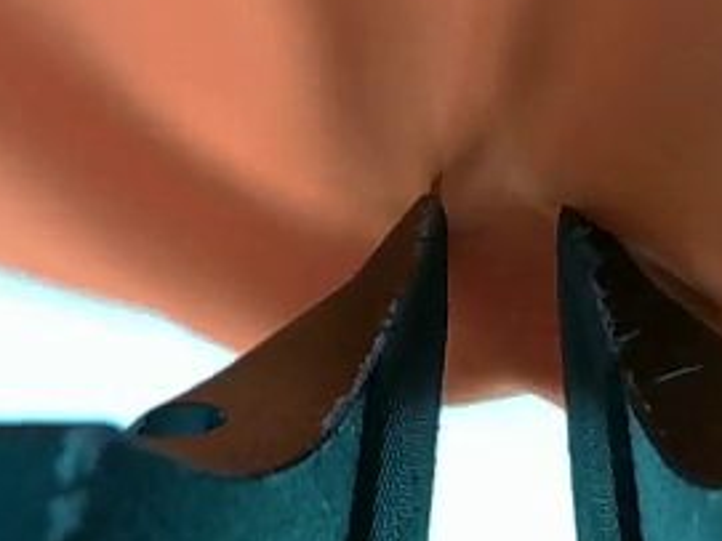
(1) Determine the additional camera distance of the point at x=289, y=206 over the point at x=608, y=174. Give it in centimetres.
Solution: The point at x=289, y=206 sits 3.1 centimetres further back.
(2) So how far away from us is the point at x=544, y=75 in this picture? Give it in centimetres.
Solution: About 14.2 centimetres.
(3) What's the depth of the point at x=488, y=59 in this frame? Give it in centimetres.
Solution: Its depth is about 14.5 centimetres.
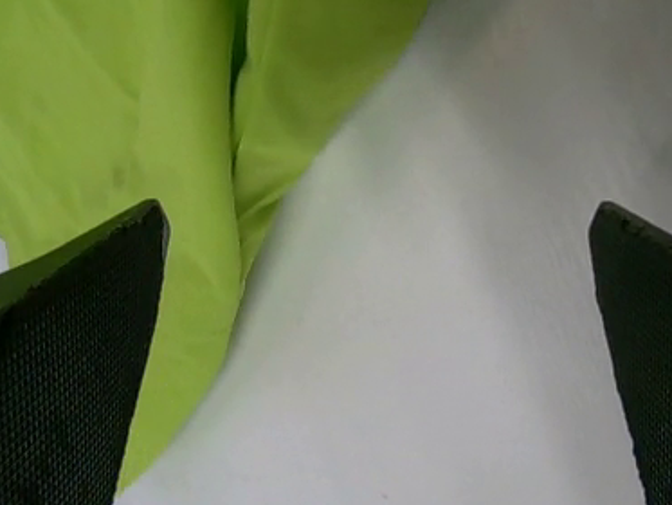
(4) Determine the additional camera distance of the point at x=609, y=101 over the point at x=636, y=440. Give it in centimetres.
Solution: The point at x=609, y=101 sits 4.8 centimetres further back.
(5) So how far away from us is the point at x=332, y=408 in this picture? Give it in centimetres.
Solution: About 28.6 centimetres.
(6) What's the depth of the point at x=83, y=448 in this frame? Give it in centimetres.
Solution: Its depth is about 10.4 centimetres.
